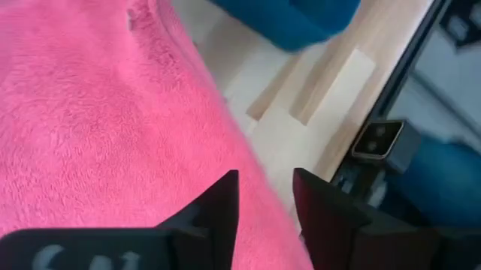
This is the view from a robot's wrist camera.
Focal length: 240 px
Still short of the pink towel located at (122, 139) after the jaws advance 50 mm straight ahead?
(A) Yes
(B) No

A

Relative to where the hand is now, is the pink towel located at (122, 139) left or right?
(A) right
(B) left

B

